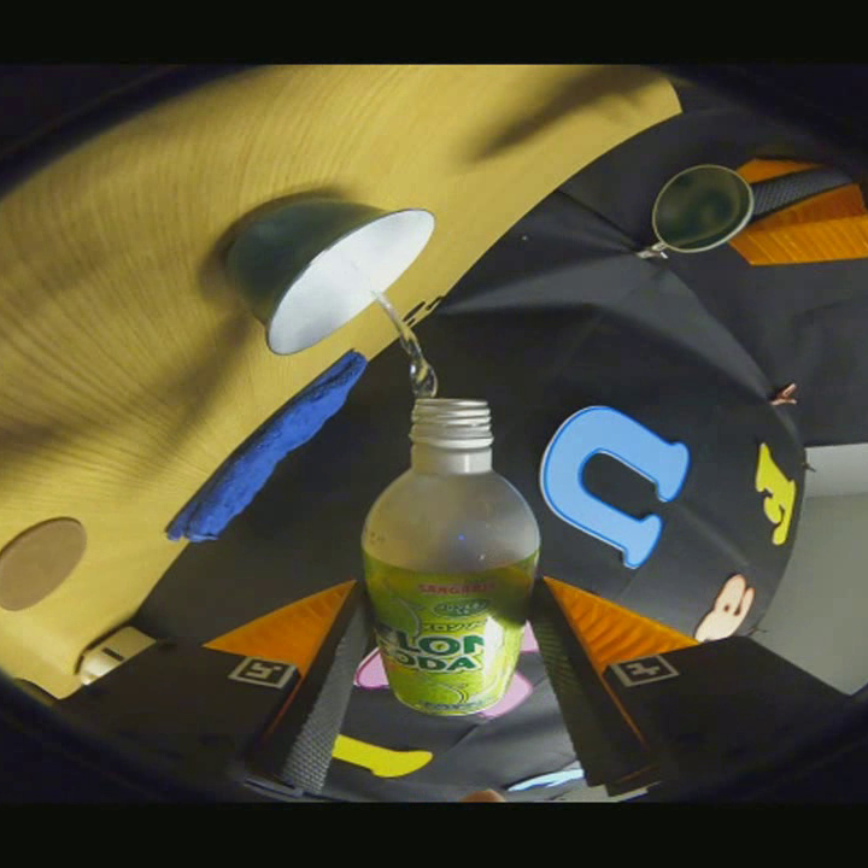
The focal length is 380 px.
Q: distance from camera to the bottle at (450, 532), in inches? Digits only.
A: 4.2
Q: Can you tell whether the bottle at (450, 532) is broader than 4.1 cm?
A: yep
